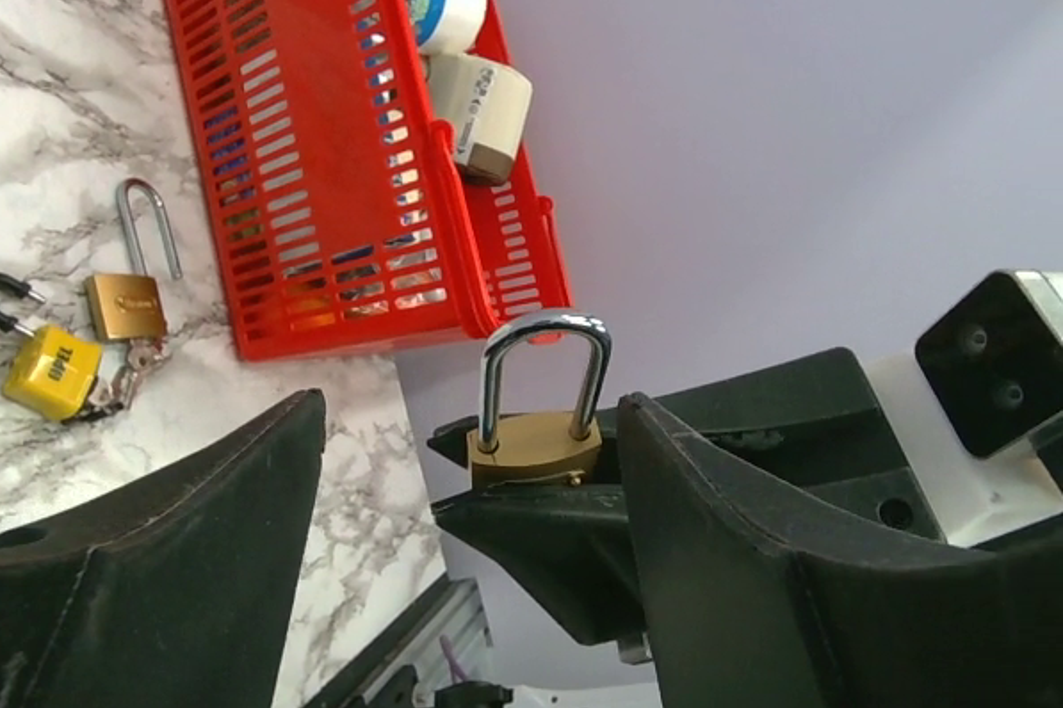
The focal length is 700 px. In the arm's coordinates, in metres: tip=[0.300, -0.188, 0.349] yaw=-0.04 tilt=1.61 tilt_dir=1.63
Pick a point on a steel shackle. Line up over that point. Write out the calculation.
Steel shackle: pixel (490, 376)
Going straight down, the gripper lands: left of the image
Error right in the image: about 0.002 m
Error up in the image: about 0.009 m
Image right, in the arm's axes = (cos(yaw), sin(yaw)) = (cos(-0.04), sin(-0.04)) = (0.999, -0.040)
Image up, in the arm's axes = (-sin(yaw), cos(yaw)) = (0.040, 0.999)
Move = error right * image right + error up * image up = 0.002 * (0.999, -0.040) + 0.009 * (0.040, 0.999) = (0.002, 0.009) m
Target = tip + move = (0.300, -0.188) + (0.002, 0.009) = (0.302, -0.179) m
Length of the move = sqrt(0.002^2 + 0.009^2) = 0.009 m
Already lined up (within 0.02 m)? 0.009 < 0.02, so yes
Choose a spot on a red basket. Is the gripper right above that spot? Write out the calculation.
Red basket: pixel (357, 246)
Going straight down, the gripper lands: left of the image
Error right in the image: about 0.160 m
Error up in the image: about 0.336 m
Image right, in the arm's axes = (cos(yaw), sin(yaw)) = (cos(-0.04), sin(-0.04)) = (0.999, -0.040)
Image up, in the arm's axes = (-sin(yaw), cos(yaw)) = (0.040, 0.999)
Move = error right * image right + error up * image up = 0.160 * (0.999, -0.040) + 0.336 * (0.040, 0.999) = (0.173, 0.329) m
Target = tip + move = (0.300, -0.188) + (0.173, 0.329) = (0.473, 0.141) m
Length of the move = sqrt(0.173^2 + 0.329^2) = 0.372 m
Lined up (within 0.02 m)? 0.372 >= 0.02, so no
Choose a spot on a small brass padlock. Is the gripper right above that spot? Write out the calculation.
Small brass padlock: pixel (127, 310)
Going straight down, the gripper lands: left of the image
Error right in the image: about 0.097 m
Error up in the image: about 0.255 m
Image right, in the arm's axes = (cos(yaw), sin(yaw)) = (cos(-0.04), sin(-0.04)) = (0.999, -0.040)
Image up, in the arm's axes = (-sin(yaw), cos(yaw)) = (0.040, 0.999)
Move = error right * image right + error up * image up = 0.097 * (0.999, -0.040) + 0.255 * (0.040, 0.999) = (0.107, 0.251) m
Target = tip + move = (0.300, -0.188) + (0.107, 0.251) = (0.407, 0.063) m
Length of the move = sqrt(0.107^2 + 0.251^2) = 0.273 m
Lined up (within 0.02 m)? 0.273 >= 0.02, so no
